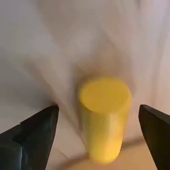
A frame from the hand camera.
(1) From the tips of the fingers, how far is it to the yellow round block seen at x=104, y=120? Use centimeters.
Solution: 2.0 centimeters
